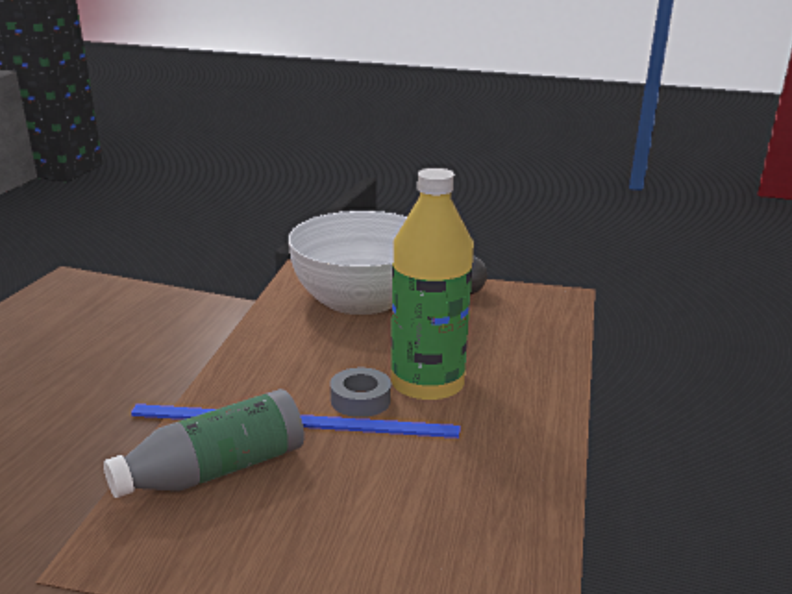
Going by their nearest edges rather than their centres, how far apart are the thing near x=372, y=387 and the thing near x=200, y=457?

approx. 6.0 cm

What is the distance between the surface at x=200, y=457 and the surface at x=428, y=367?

approx. 23.0 cm

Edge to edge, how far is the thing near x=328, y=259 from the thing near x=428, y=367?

approx. 7.7 cm

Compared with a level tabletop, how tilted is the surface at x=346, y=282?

approx. 81°

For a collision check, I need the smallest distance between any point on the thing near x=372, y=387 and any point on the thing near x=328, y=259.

approx. 11.5 cm

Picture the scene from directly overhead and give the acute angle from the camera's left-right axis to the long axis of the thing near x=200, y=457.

approx. 34°

